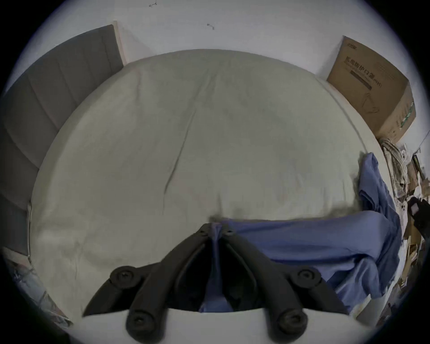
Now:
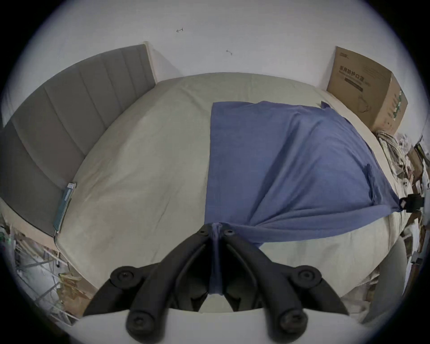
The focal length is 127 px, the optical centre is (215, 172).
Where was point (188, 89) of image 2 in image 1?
[144, 71]
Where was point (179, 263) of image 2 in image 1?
on the gripper
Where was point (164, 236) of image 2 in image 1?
[81, 292]
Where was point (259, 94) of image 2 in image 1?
[235, 74]
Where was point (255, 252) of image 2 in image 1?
on the gripper
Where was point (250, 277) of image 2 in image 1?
on the gripper
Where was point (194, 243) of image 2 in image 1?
on the gripper
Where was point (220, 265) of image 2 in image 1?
on the gripper
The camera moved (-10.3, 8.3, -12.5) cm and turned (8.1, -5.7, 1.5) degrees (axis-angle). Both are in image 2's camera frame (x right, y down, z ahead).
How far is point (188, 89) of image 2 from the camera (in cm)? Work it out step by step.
Match in image 1: (144, 71)
Lens distortion: too large to triangulate
Depth by eye ≈ 52.3 cm
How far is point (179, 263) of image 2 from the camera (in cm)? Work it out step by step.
Match in image 1: it moves with the camera, so can't triangulate
Depth by eye ≈ 5.6 cm
